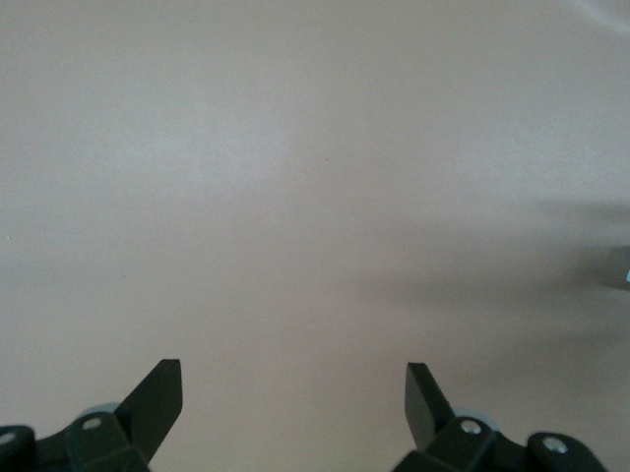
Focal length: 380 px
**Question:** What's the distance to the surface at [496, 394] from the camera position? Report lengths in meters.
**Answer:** 0.637 m.

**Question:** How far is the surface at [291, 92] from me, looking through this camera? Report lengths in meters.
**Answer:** 0.581 m.

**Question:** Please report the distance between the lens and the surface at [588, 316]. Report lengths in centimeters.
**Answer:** 61.8 cm.

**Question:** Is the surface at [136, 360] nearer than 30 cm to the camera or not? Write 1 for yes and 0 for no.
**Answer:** 0

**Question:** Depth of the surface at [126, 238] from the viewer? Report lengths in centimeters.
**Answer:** 61.4 cm.

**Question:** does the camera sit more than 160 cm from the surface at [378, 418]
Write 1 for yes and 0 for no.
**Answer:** 0

